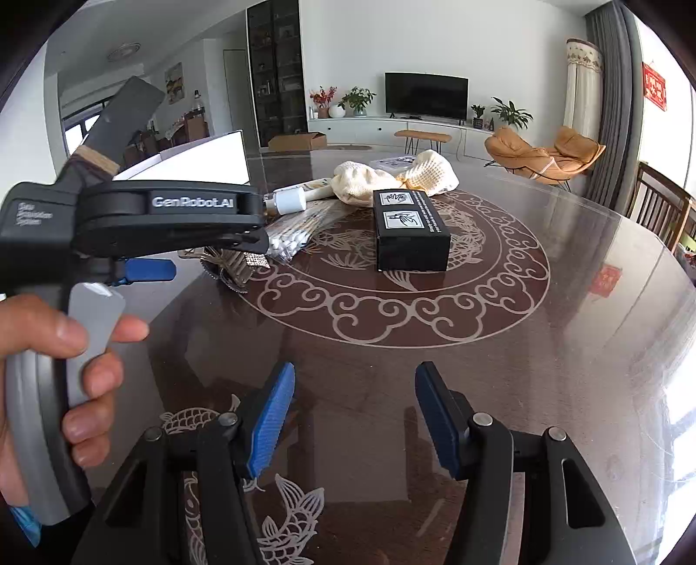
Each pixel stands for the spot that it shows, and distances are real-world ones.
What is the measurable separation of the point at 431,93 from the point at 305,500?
3104 millimetres

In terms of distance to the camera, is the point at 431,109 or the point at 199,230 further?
the point at 431,109

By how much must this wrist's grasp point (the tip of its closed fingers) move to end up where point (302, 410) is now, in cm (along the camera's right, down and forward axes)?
(-2.9, 2.4, 0.5)

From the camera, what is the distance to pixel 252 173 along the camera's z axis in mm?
496

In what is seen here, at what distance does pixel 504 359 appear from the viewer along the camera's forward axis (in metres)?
0.149

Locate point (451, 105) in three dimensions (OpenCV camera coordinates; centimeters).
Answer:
(101.4, -199.3, 209.9)

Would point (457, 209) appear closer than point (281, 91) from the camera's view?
Yes

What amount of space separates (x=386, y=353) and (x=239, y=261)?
0.135 meters

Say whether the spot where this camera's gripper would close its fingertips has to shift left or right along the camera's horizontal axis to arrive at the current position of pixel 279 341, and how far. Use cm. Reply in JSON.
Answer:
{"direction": "left", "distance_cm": 4.9}

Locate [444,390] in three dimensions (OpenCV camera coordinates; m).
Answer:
(0.034, 0.034, 0.091)

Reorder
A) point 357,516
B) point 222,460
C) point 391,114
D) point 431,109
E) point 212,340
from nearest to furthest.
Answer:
point 222,460 < point 357,516 < point 212,340 < point 431,109 < point 391,114

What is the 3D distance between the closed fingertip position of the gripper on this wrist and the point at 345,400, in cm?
2.1

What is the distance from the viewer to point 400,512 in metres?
0.092

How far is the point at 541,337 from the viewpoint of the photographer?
0.519 ft

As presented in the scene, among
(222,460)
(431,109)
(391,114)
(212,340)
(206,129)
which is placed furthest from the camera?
(206,129)

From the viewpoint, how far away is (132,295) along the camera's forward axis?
215mm

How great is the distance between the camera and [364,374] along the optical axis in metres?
0.150

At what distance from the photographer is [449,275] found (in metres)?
0.213

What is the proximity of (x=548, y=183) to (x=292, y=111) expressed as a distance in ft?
9.694

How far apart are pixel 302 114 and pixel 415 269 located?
342.2 centimetres

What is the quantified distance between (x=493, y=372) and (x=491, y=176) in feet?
1.486

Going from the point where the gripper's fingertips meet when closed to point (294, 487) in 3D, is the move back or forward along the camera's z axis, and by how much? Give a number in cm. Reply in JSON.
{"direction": "back", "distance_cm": 2.7}

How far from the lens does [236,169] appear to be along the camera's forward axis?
1.326 ft

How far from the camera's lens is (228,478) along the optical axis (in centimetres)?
5.1

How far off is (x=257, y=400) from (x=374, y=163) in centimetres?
37.4

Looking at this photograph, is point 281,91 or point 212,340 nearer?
point 212,340

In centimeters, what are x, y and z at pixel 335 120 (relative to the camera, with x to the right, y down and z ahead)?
(-20.8, -203.7, 256.1)
